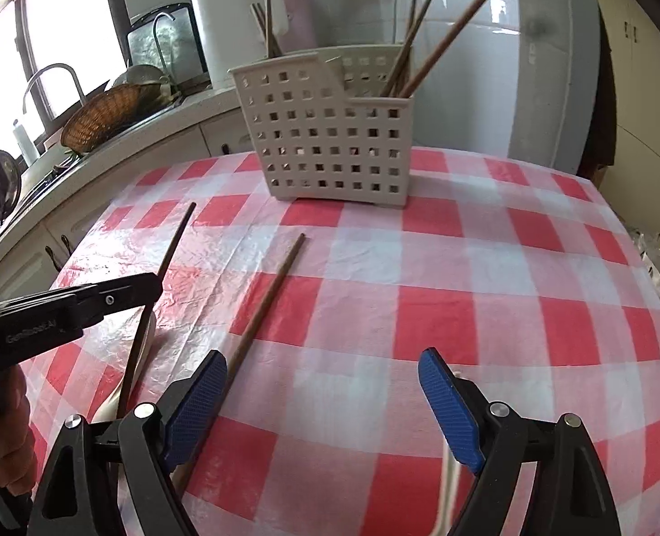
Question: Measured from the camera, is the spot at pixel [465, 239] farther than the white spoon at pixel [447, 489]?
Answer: yes

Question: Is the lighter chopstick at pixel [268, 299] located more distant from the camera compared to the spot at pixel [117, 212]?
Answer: no

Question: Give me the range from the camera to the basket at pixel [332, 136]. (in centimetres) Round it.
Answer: around 21 cm

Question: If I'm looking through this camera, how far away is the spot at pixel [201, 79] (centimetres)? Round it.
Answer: around 50 cm

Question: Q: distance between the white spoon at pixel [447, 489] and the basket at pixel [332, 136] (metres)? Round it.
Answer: around 0.26 m

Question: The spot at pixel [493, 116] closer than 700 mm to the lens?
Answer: yes

